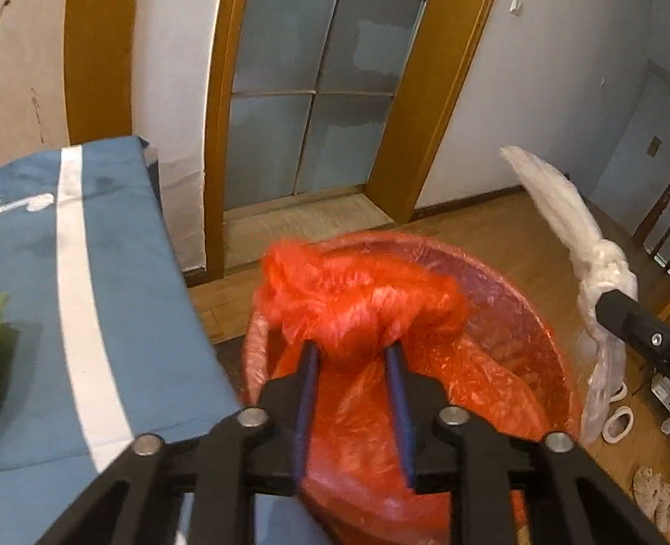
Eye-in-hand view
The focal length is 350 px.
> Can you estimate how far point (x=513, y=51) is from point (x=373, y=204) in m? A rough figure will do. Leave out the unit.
1.1
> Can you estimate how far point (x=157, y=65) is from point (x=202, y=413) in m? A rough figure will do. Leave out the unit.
0.8
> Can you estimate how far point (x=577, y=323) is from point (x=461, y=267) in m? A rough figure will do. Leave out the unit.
1.6
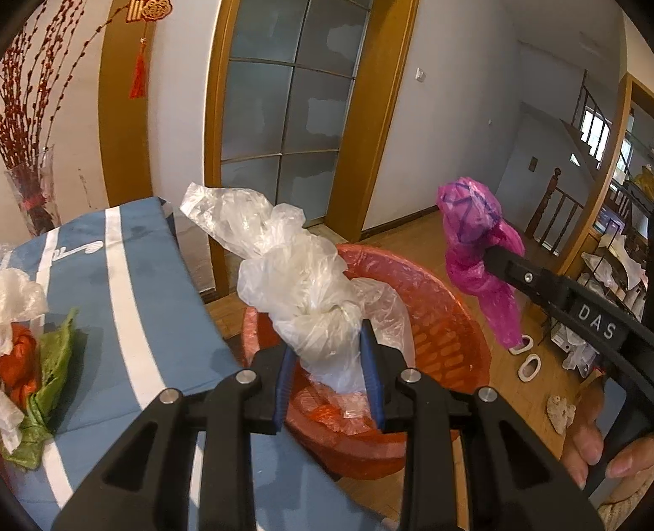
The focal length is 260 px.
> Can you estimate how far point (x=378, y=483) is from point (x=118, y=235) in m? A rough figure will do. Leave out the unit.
1.0
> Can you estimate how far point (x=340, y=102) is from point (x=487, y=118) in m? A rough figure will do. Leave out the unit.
2.2
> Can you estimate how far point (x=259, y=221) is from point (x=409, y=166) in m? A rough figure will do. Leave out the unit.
1.9
